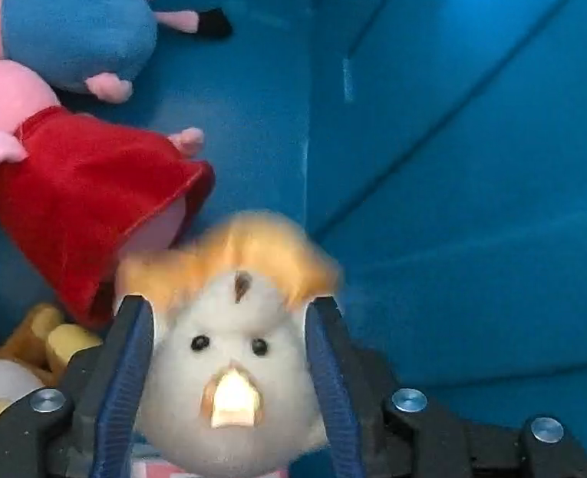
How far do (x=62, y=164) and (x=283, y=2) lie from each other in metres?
0.26

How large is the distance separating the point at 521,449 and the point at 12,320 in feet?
0.90

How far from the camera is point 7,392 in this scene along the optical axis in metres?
0.19

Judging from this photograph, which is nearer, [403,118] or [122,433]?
[122,433]

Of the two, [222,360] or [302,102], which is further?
[302,102]

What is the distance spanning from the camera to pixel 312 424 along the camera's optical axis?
0.12 meters

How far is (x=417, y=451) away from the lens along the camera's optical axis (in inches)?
3.02

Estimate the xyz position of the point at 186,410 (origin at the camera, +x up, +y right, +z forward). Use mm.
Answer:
(-46, -27, 118)

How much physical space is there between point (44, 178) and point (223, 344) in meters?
0.14

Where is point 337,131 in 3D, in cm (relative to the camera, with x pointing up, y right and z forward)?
(6.5, 2.7, 28.3)

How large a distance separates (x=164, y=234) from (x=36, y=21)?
157mm

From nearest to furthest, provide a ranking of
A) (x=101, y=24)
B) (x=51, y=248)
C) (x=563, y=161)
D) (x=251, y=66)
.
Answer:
(x=563, y=161) → (x=51, y=248) → (x=101, y=24) → (x=251, y=66)

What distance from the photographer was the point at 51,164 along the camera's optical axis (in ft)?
0.66

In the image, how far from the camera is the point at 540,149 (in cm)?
12.7

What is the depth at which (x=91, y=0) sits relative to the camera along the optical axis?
0.25m

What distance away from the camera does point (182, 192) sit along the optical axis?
0.743 ft

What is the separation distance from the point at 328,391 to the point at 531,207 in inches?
3.15

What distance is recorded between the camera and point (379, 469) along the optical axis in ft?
0.24

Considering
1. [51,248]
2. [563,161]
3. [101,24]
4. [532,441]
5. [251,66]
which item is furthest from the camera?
[251,66]

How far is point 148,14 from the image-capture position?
273 millimetres

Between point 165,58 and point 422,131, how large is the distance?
217 mm

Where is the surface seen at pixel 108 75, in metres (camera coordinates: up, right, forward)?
(0.101, -0.115, 0.266)
